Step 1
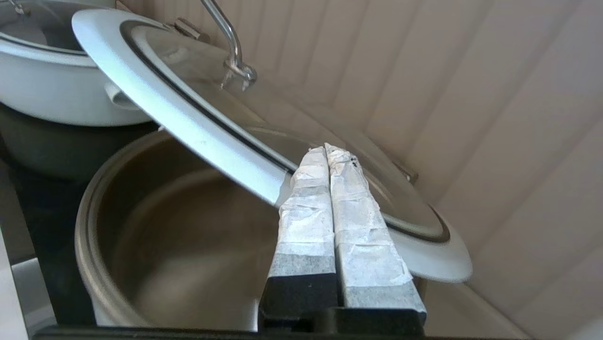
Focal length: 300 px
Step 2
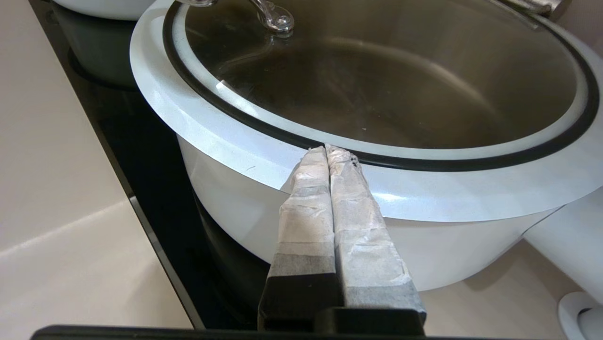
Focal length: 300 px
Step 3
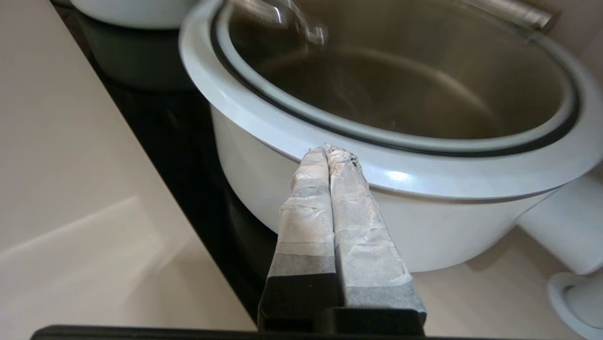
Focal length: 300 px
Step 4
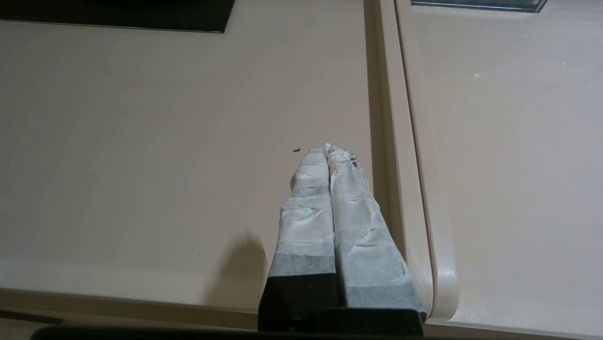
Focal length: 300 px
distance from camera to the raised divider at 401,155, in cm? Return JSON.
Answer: {"value_cm": 23.1}
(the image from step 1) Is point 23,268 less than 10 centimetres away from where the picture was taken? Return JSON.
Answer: {"value": false}
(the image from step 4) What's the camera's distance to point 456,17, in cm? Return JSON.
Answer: {"value_cm": 33.9}
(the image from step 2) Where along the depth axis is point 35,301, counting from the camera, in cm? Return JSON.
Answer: {"value_cm": 18.8}
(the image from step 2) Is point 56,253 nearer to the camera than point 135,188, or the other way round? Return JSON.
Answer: {"value": "point 56,253"}
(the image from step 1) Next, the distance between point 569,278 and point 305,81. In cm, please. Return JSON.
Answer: {"value_cm": 46.1}
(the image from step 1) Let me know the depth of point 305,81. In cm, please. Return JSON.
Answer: {"value_cm": 55.5}
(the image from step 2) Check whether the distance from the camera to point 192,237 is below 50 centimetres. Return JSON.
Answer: {"value": true}
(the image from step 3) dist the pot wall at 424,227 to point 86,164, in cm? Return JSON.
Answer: {"value_cm": 30.4}
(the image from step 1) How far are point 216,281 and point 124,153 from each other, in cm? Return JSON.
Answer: {"value_cm": 16.8}
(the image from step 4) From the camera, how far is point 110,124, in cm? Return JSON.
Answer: {"value_cm": 26.7}
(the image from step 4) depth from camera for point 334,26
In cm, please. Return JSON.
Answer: {"value_cm": 32.6}
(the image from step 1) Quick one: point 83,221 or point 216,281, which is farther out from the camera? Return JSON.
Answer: {"value": "point 216,281"}
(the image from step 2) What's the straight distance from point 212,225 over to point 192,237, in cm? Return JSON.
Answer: {"value_cm": 1.7}
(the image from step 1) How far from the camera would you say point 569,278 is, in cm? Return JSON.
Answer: {"value_cm": 33.1}
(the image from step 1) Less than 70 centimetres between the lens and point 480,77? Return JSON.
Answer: {"value": true}
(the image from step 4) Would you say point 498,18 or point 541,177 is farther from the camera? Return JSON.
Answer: {"value": "point 498,18"}
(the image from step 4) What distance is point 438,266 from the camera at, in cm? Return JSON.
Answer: {"value_cm": 18.6}
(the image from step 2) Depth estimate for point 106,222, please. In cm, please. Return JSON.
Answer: {"value_cm": 22.8}
